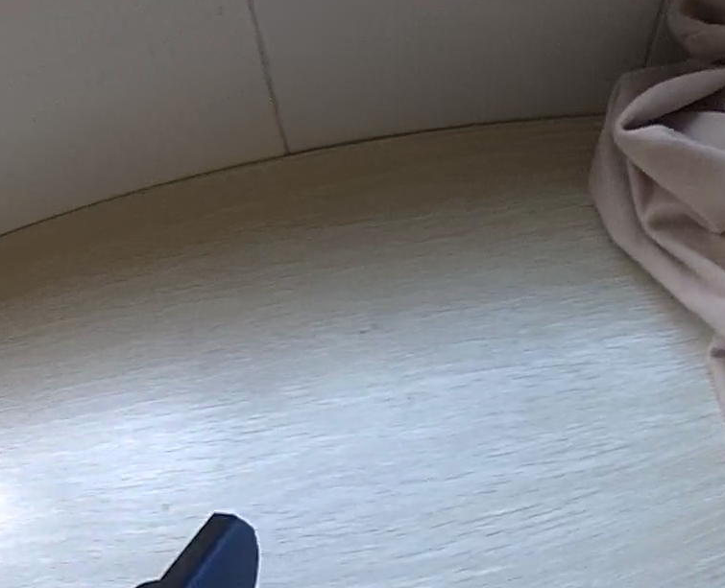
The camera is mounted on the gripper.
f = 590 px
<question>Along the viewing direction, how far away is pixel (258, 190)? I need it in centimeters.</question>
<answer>About 29.4 centimeters</answer>
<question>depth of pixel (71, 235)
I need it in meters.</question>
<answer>About 0.293 meters</answer>
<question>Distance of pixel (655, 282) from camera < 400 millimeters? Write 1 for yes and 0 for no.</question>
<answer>1</answer>
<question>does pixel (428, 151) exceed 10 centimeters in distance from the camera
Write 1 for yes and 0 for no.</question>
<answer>1</answer>
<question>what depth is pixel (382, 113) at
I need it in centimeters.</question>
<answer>About 29.3 centimeters</answer>
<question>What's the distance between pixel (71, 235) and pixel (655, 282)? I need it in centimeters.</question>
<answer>About 29.4 centimeters</answer>
